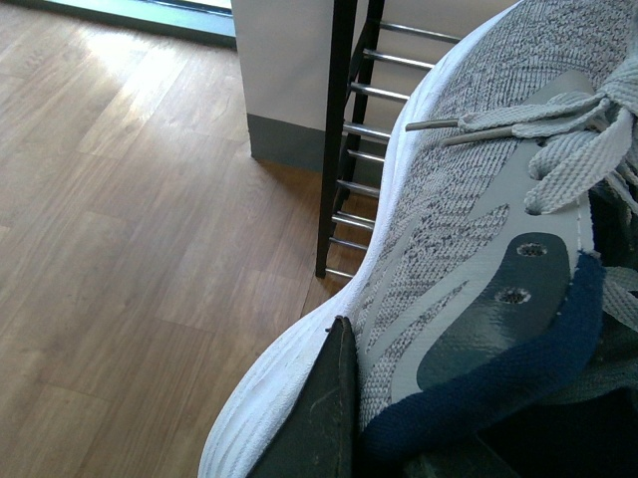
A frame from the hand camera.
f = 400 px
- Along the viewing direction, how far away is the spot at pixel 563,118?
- 3.7 in
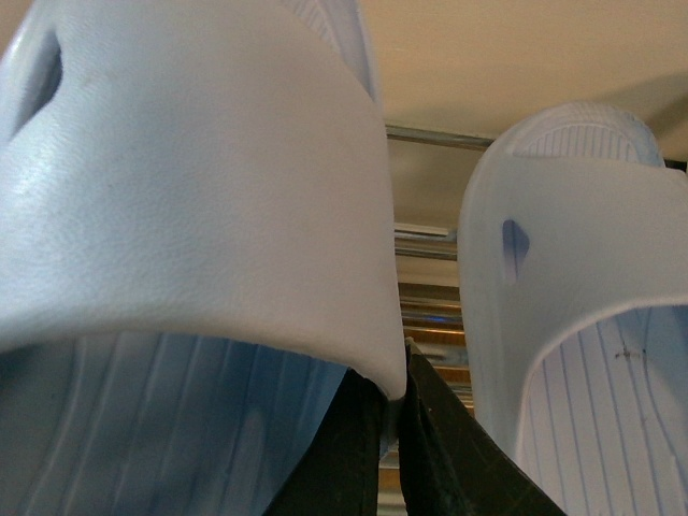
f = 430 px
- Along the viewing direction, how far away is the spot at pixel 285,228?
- 2.5 in
